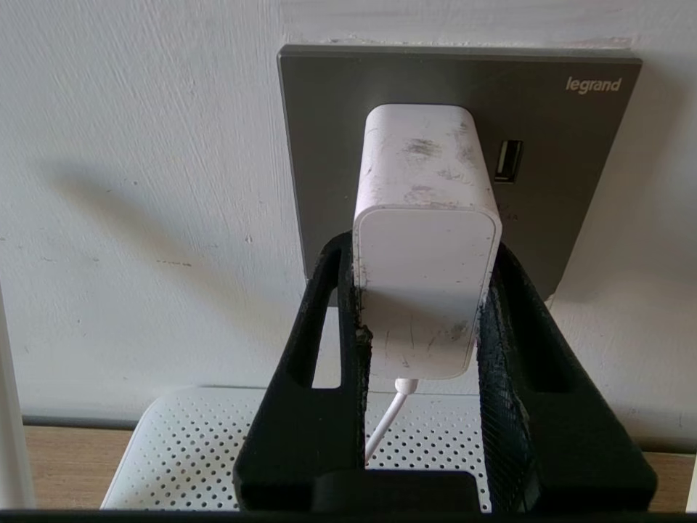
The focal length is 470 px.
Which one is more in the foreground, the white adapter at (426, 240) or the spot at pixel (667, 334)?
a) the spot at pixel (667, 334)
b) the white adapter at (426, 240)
b) the white adapter at (426, 240)
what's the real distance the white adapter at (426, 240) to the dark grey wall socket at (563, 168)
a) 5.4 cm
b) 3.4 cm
a) 5.4 cm
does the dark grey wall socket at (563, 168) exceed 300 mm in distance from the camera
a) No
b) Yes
a) No
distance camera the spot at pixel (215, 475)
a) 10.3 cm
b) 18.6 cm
b) 18.6 cm
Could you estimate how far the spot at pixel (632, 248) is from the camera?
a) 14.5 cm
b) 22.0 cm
a) 14.5 cm
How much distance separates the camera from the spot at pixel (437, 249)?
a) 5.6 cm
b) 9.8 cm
b) 9.8 cm
